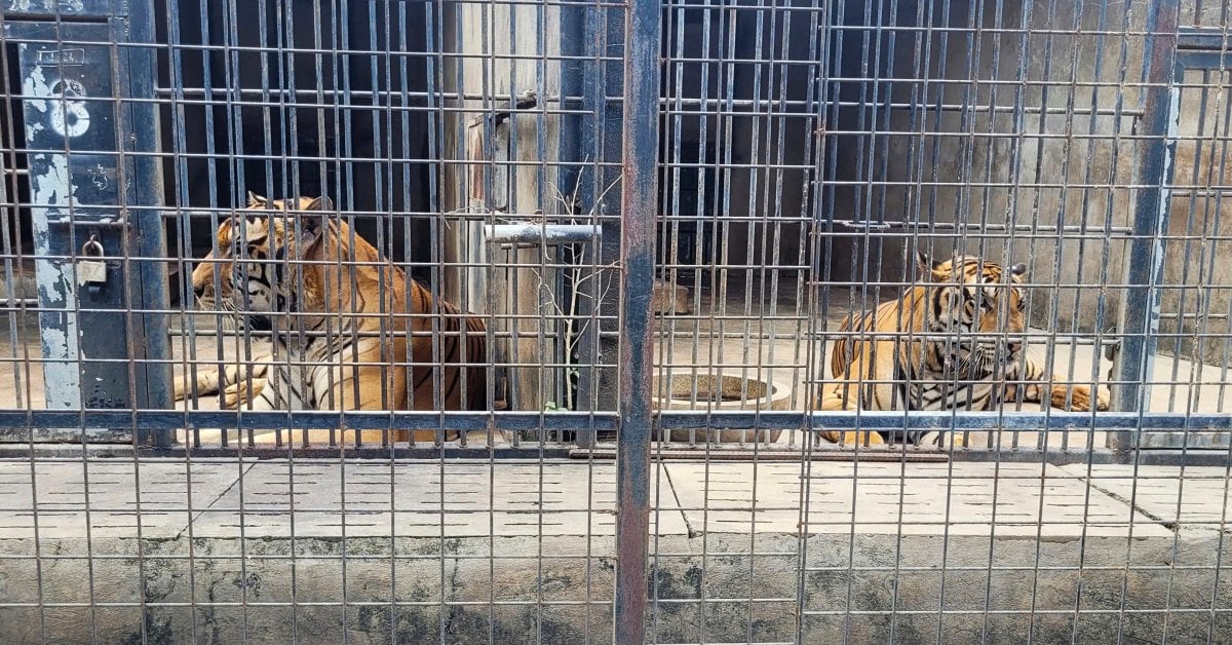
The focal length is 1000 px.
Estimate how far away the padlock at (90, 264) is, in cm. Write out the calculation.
Edges: (92, 234), (92, 285)
True span ≈ 19.6 cm
Apparent span = 285 - 234 = 51 px
Distance from the camera = focal length * true span / apparent span = 1000 * 19.6 / 51 = 384.3 cm
